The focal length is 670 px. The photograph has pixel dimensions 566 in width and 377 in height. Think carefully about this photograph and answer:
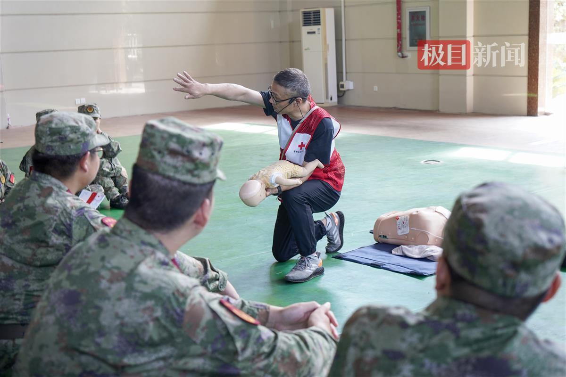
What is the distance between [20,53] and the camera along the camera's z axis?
1309 centimetres

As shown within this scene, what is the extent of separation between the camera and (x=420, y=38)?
13.3 meters

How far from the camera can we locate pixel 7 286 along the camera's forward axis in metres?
2.72

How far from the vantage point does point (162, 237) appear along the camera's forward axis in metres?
1.88

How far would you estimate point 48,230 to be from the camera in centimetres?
266

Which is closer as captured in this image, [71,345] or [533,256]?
[533,256]

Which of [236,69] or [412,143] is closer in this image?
[412,143]

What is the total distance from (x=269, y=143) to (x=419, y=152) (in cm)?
245

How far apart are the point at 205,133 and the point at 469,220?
2.60ft

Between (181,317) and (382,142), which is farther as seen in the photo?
(382,142)

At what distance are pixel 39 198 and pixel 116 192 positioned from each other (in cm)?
412

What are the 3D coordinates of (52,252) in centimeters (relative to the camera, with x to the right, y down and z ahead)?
(-93, 26, 271)

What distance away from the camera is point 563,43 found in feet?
38.8

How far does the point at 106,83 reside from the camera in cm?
1418

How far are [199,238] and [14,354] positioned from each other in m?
2.92

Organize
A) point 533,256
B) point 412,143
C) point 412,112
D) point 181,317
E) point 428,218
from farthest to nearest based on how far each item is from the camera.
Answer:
point 412,112
point 412,143
point 428,218
point 181,317
point 533,256

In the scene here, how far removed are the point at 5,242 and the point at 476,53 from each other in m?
11.2

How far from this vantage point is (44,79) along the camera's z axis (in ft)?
44.0

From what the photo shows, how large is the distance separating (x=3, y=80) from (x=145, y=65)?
3.02 meters

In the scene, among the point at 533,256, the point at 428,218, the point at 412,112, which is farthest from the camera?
the point at 412,112

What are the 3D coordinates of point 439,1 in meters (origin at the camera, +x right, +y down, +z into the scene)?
(2.98, -3.56, 12.77)

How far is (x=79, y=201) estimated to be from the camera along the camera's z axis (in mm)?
2752

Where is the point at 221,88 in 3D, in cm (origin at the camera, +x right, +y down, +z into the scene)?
(-44, -71, 479)
